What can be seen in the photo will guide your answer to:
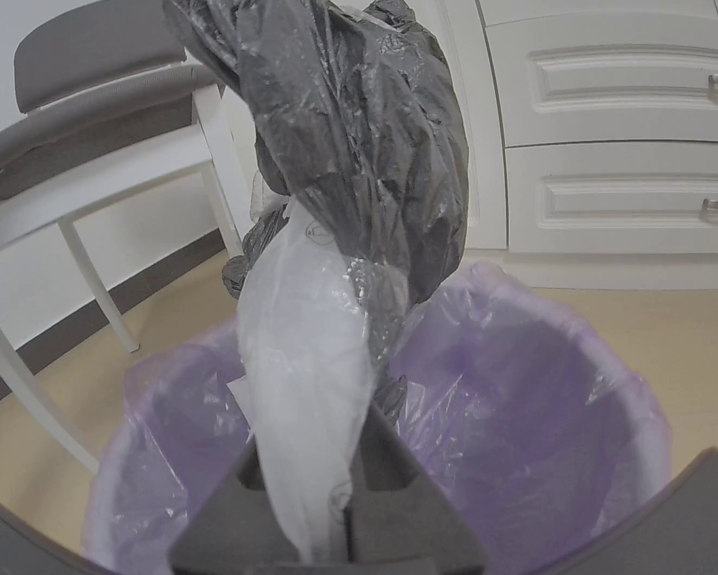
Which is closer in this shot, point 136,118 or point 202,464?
point 202,464

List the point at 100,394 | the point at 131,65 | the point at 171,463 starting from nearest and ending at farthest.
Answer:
the point at 171,463 < the point at 131,65 < the point at 100,394

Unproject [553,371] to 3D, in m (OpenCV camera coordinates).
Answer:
(0.094, 0.043, 0.123)

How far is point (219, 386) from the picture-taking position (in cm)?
15.9

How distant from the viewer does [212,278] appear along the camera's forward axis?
32.62 inches

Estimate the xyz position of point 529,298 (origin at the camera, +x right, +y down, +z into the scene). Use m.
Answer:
(0.092, 0.008, 0.143)

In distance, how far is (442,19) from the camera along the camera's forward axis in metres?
0.294

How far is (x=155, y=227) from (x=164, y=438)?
0.945 meters

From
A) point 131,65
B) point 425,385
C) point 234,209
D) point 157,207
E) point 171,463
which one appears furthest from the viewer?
point 157,207

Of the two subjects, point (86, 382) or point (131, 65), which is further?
point (86, 382)

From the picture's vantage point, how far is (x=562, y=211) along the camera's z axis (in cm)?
39.5

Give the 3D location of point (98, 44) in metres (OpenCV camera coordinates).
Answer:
(-0.507, -0.457, 0.268)

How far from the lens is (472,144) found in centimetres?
40.5

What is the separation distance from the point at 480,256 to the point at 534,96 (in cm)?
28.8

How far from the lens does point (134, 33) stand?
30.0 centimetres

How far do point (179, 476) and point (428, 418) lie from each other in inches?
5.63

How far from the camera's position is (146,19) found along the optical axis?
301 millimetres

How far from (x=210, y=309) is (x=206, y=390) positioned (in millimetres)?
595

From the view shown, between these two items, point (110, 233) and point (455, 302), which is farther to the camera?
point (110, 233)

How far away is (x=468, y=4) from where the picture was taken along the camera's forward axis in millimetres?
266

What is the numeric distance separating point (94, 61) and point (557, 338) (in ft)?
2.521

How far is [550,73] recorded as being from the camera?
0.283m

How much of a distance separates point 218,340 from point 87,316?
0.857m
